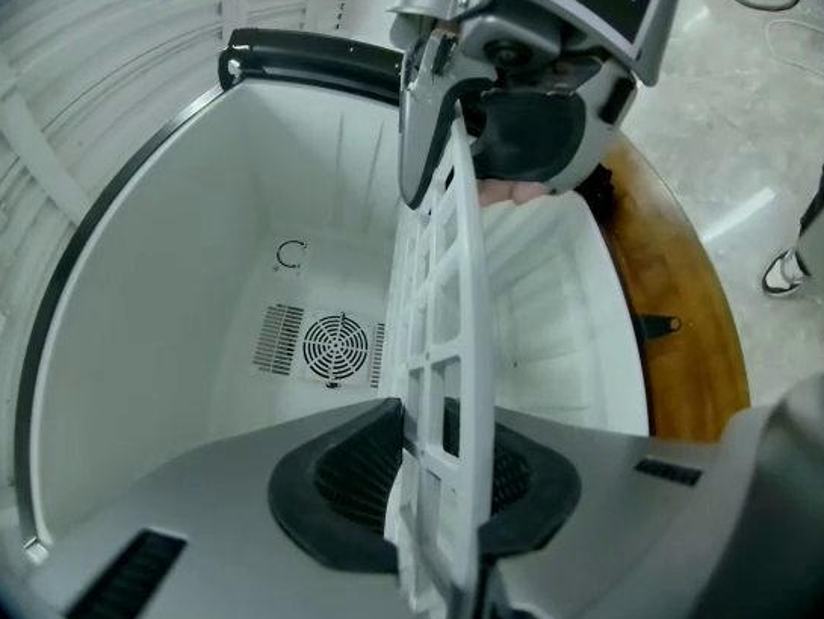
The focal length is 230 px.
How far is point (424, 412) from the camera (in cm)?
9.6
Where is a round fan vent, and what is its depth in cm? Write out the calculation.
Position in the image: (336, 344)
Opposite edges: (334, 315), (334, 379)
Span in pixels = 379 − 315 = 64 px
Actual span ≈ 8.5 cm
Depth = focal length × actual span ÷ span in pixels = 230 × 8.5 ÷ 64 = 30.5 cm
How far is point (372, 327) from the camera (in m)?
0.315
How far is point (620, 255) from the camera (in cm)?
24.1
